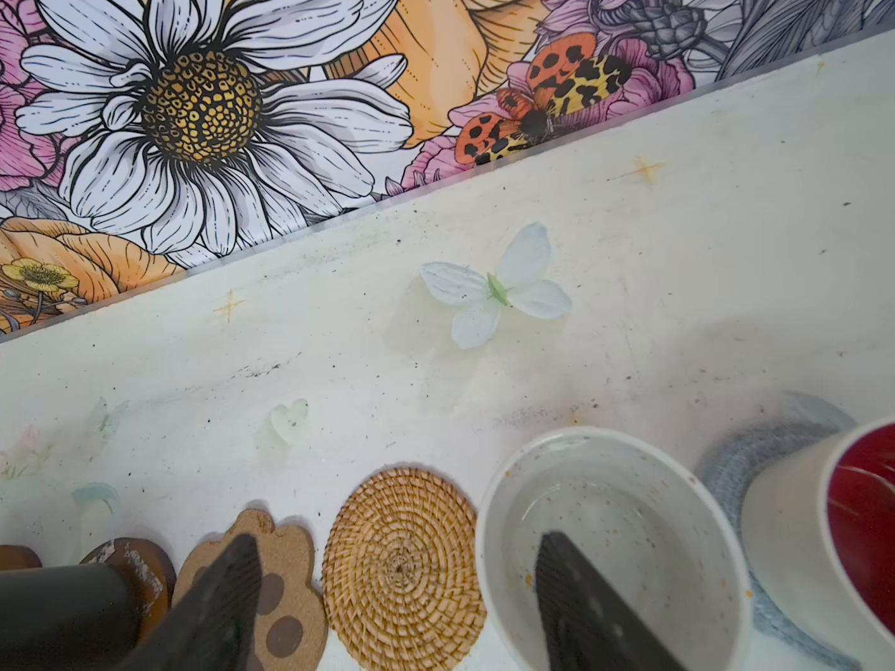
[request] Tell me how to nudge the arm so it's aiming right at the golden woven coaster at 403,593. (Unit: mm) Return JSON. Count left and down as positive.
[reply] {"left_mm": -6, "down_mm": 167}
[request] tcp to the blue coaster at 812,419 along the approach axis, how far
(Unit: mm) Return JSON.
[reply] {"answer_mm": 120}
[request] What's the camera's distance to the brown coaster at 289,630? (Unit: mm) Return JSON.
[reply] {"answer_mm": 263}
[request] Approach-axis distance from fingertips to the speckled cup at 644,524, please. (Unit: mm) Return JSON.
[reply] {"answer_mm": 90}
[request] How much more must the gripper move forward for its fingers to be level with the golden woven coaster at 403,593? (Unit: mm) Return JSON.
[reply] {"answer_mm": 95}
